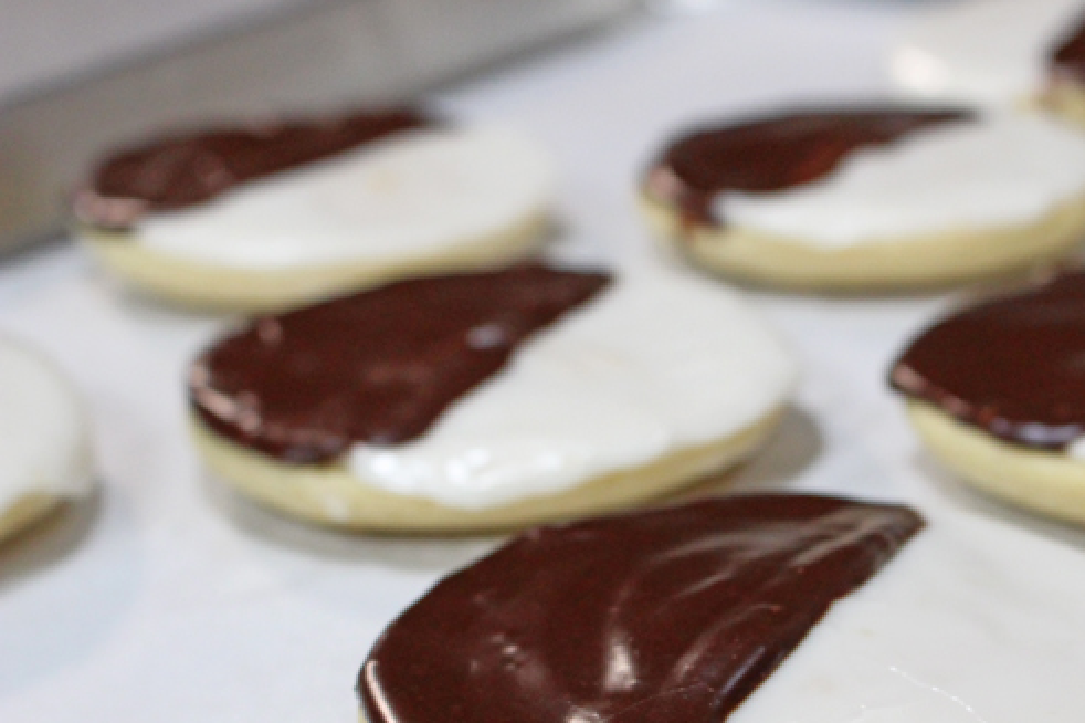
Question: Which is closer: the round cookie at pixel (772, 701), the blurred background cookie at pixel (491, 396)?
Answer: The round cookie.

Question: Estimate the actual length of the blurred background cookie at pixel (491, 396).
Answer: 9.0 cm.

